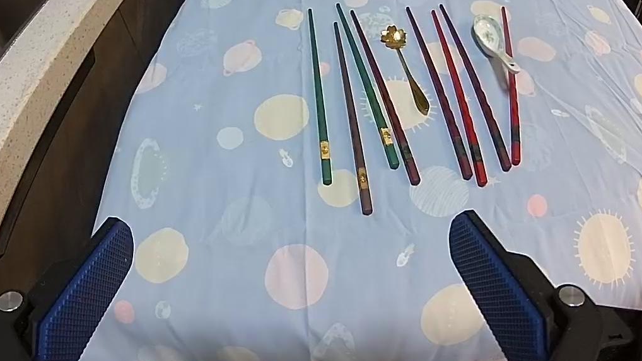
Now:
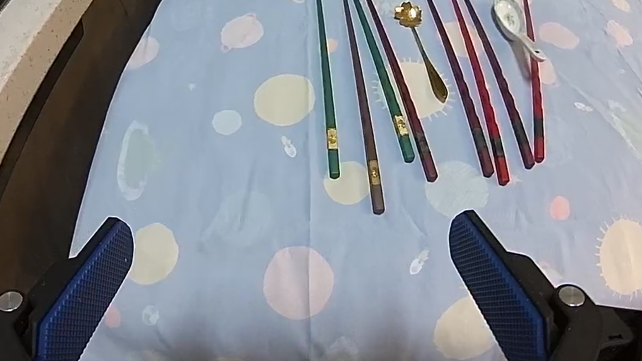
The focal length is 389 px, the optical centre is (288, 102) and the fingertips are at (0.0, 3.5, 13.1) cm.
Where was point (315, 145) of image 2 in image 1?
[310, 155]
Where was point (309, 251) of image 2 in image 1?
[306, 248]
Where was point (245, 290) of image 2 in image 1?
[248, 285]
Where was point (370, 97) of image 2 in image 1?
[358, 113]
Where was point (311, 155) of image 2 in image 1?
[306, 164]
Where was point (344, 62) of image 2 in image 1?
[335, 82]
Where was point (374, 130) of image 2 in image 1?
[362, 141]
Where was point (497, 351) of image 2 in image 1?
[484, 338]
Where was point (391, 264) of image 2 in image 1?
[380, 258]
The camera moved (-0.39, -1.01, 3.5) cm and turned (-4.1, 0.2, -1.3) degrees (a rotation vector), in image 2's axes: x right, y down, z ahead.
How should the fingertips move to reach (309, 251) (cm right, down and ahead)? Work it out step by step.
In image 1: (306, 248)
Lens distortion: small
Corrected for the turn = (306, 248) rotated by (4.1, -0.2, 1.3) degrees = (301, 217)
Shift in y = 217 - 251 = -34 px
Pixels from centre = 217 - 102 = 115 px
Depth = (focal length * move down - pixels from centre * move ahead) / shift = (389 * (-1.01) - 115 * 3.5) / (-34) = (-392.89 - 402.5) / (-34) = -795.39 / (-34) = 23.4 cm
Right of the camera ~ 1.4 cm
Down from the camera ~ 9.5 cm
Offset = (right, down, depth) - fingertips = (1.4, 9.5, 23.4) - (0.0, 3.5, 13.1) = (1.4, 6.0, 10.3) cm
Between the fingers? no
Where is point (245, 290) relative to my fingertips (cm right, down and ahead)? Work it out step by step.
In image 1: (248, 285)
Lens distortion: noticeable, but triangulation still works here
Corrected for the turn = (248, 285) rotated by (4.1, -0.2, 1.3) degrees = (244, 251)
Shift in y = 251 - 290 = -39 px
Pixels from centre = 251 - 102 = 149 px
Depth = (focal length * move down - pixels from centre * move ahead) / shift = (389 * (-1.01) - 149 * 3.5) / (-39) = (-392.89 - 521.5) / (-39) = -914.39 / (-39) = 23.4 cm
Right of the camera ~ -2.8 cm
Down from the camera ~ 12.4 cm
Offset = (right, down, depth) - fingertips = (-2.8, 12.4, 23.4) - (0.0, 3.5, 13.1) = (-2.8, 8.9, 10.3) cm
Between the fingers? no
